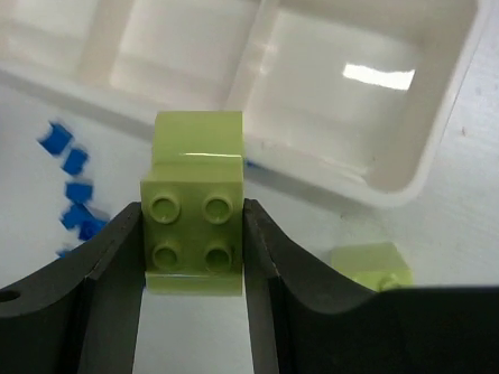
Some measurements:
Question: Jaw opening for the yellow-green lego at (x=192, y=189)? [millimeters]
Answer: 31 mm.

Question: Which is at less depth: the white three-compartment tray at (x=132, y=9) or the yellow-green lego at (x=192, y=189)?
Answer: The yellow-green lego.

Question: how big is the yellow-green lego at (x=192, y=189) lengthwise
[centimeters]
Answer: 6.3 cm.

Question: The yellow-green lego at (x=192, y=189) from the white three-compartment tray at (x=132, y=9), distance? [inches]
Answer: 6.7 in.

